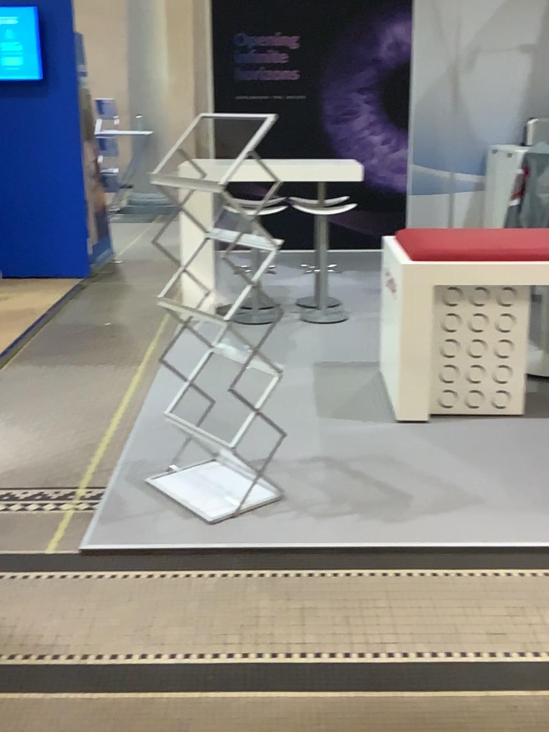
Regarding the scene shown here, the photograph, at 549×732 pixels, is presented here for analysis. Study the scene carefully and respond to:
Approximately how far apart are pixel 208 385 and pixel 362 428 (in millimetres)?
780

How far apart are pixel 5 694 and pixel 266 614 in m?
0.75

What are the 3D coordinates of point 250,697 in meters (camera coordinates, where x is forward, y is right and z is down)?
(2.31, -0.06, 0.84)

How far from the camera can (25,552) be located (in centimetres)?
303

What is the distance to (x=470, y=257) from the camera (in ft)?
13.1

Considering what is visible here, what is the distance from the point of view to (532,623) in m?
2.61

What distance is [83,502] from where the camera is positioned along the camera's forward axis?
3384 mm

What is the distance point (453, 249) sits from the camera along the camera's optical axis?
13.3 ft

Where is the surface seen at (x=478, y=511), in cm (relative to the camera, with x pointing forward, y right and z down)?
(328, 75, 53)

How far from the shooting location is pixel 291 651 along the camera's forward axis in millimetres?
2482

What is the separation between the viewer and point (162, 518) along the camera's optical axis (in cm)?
324

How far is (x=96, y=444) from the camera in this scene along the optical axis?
3.92m

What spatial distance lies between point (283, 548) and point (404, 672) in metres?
0.74

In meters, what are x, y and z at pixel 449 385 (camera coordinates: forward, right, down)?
(4.19, 0.83, 0.09)

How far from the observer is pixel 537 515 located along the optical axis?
323 centimetres
